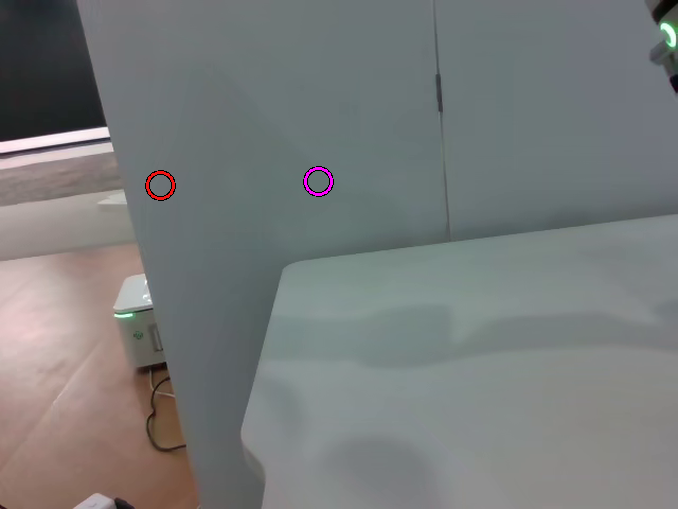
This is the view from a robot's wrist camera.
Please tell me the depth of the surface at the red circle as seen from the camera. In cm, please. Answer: 73.6 centimeters
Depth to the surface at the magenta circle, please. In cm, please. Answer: 75.1 centimeters
